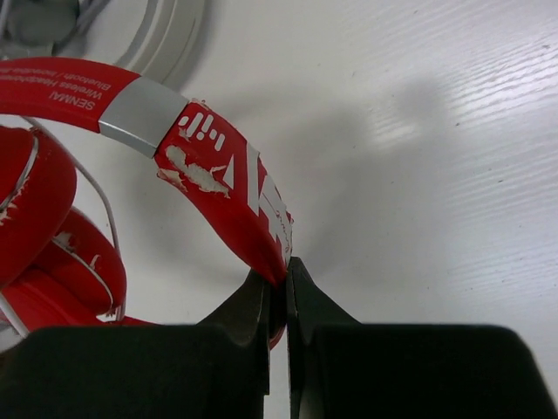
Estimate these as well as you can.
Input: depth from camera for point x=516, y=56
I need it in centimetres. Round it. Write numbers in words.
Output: nineteen centimetres
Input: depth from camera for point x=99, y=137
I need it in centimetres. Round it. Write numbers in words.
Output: thirty-two centimetres
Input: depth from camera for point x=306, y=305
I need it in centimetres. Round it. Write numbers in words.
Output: nine centimetres
